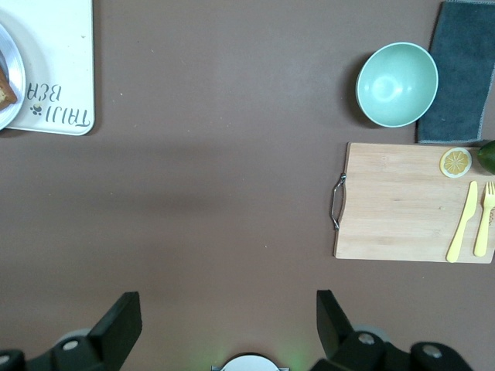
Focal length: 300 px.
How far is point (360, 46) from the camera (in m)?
0.521
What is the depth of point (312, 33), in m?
0.515
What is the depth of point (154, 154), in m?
0.563
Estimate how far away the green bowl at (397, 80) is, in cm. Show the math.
Physical span ≈ 13.2 cm
Edge pixels: (370, 57), (425, 111)
Span in pixels = √((425 - 370)² + (111 - 57)²) = 77 px
Distance = focal length × physical span / span in pixels = 300 × 13.2 / 77 = 51.4 cm
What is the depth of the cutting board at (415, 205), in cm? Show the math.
Physical span ≈ 24.2 cm
Edge pixels: (414, 261), (418, 144)
Span in pixels = √((418 - 414)² + (261 - 144)²) = 117 px
Distance = focal length × physical span / span in pixels = 300 × 24.2 / 117 = 62.1 cm
